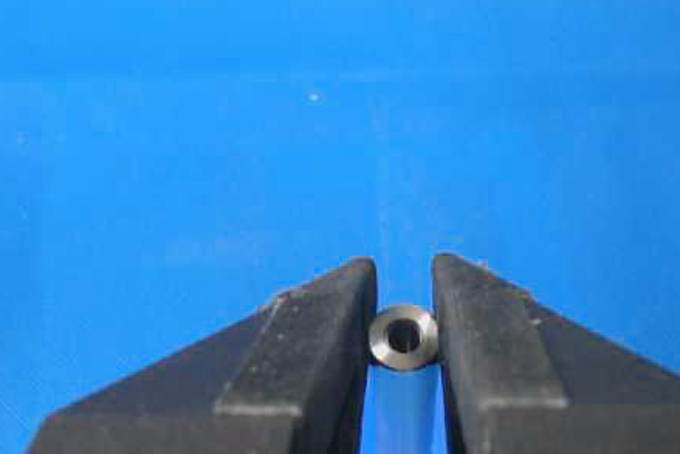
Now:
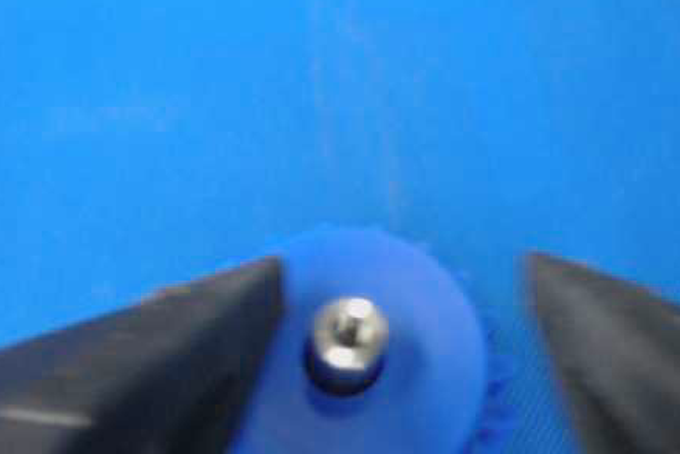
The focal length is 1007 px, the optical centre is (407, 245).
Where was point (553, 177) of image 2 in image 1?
hidden
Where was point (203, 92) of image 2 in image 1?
[261, 276]
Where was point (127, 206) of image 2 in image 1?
hidden
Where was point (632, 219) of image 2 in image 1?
hidden
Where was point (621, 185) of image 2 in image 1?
hidden
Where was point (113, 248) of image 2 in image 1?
hidden
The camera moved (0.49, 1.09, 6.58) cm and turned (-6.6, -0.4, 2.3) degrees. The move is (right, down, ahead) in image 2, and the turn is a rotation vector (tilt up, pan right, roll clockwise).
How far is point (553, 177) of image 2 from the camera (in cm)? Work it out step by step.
Match in image 1: hidden, so can't triangulate
Depth: about 21.6 cm
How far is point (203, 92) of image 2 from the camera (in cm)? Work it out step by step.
Match in image 1: (261, 276)
Lens distortion: small
Without the rotation = (261, 276) rotated by (6.6, 0.4, -2.3) degrees = (267, 166)
Shift in y = 166 - 92 = 74 px
Pixels from centre = 166 - 245 = -79 px
Depth = (focal length * move down - pixels from centre * move ahead) / shift = (1007 * 1.09 - (-79) * 6.58) / 74 = (1097.63 - (-519.82)) / 74 = 1617.45 / 74 = 21.9 cm
